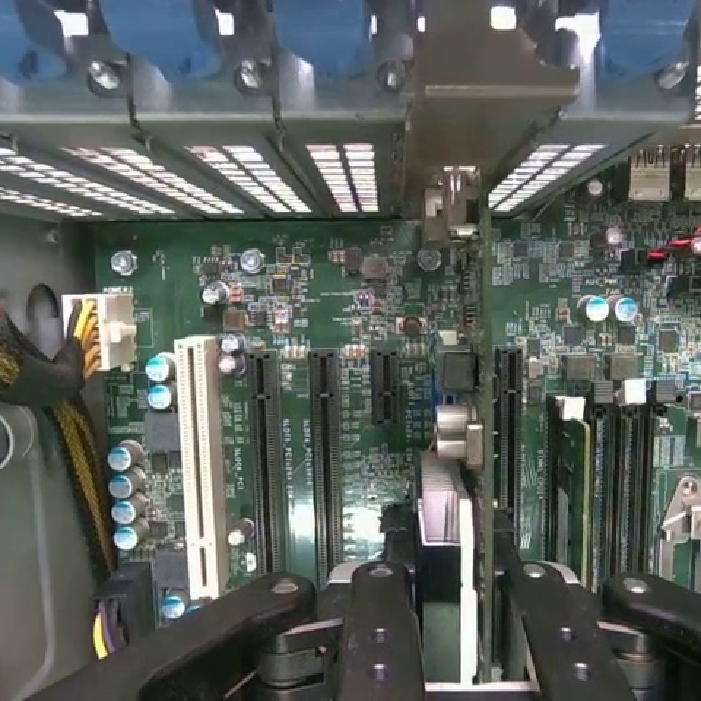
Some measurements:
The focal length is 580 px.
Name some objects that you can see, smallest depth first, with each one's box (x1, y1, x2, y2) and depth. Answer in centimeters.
- blue plastic clip: [101, 0, 223, 82], 7.2 cm
- white power connector: [61, 292, 136, 372], 17.6 cm
- white expansion slot: [174, 336, 229, 600], 18.2 cm
- silver cylindrical capacitor: [145, 352, 175, 383], 18.6 cm
- silver cylindrical capacitor: [202, 280, 231, 305], 18.6 cm
- silver cylindrical capacitor: [146, 383, 175, 410], 18.7 cm
- silver cylindrical capacitor: [107, 440, 145, 472], 19.0 cm
- silver cylindrical capacitor: [108, 467, 146, 499], 19.0 cm
- silver cylindrical capacitor: [577, 295, 610, 323], 19.1 cm
- silver cylindrical capacitor: [111, 492, 149, 526], 19.1 cm
- silver cylindrical capacitor: [112, 518, 149, 552], 19.2 cm
- black expansion slot: [494, 348, 523, 526], 19.3 cm
- black expansion slot: [308, 349, 343, 583], 19.4 cm
- silver cylindrical capacitor: [226, 518, 256, 548], 19.5 cm
- black expansion slot: [248, 350, 288, 574], 19.9 cm

